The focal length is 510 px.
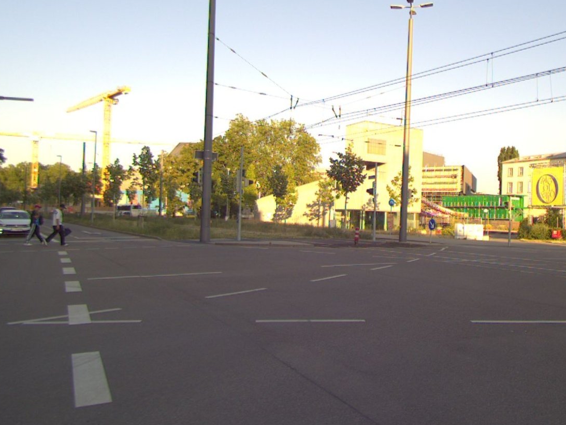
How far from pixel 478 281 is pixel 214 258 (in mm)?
7765

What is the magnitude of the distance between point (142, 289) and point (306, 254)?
323 inches

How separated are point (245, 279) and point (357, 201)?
54462 millimetres

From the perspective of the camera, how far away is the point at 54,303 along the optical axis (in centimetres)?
802

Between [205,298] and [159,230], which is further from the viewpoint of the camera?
[159,230]

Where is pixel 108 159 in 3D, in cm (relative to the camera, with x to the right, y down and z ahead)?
(-1555, -456, 4777)

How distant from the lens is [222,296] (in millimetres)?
8727

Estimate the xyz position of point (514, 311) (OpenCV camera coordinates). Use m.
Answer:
(3.53, 1.45, 7.46)

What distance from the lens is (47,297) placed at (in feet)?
28.1

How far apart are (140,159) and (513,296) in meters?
32.7

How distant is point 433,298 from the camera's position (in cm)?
865

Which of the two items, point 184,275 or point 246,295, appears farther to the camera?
point 184,275

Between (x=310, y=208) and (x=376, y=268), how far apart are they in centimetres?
6301

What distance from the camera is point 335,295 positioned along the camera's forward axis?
8.79 m

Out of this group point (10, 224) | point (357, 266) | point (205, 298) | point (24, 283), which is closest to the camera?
point (205, 298)

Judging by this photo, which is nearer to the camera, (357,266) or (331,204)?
(357,266)

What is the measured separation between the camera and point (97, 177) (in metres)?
56.9

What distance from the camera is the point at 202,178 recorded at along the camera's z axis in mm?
24688

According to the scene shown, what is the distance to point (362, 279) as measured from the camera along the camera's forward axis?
10892mm

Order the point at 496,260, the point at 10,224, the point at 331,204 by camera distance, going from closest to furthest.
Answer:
the point at 496,260 → the point at 10,224 → the point at 331,204

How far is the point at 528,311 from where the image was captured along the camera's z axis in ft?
24.7

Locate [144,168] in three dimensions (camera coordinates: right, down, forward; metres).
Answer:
(-10.05, -3.11, 38.69)

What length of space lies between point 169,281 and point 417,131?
61775 millimetres
